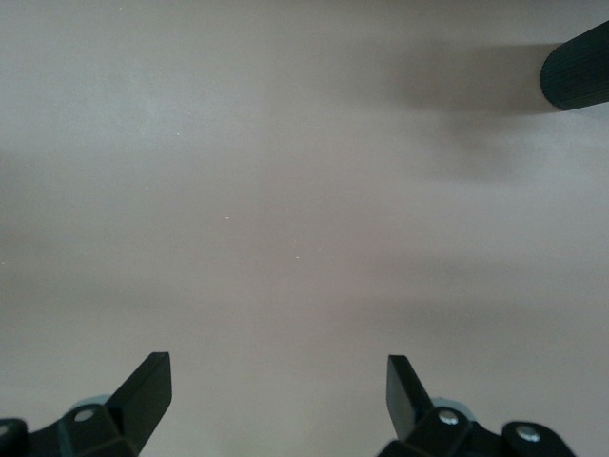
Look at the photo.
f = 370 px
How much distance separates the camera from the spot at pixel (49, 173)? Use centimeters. Somewhere near 56.4 cm.
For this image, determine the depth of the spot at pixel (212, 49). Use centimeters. Depth: 53.4 cm.
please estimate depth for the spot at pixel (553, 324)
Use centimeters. I'd say 60.6 cm.
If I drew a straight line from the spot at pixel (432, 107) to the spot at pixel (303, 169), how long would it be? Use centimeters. I get 21.5 cm.
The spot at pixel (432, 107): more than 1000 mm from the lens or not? No.
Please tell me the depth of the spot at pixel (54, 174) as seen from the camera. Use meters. Around 0.565 m.
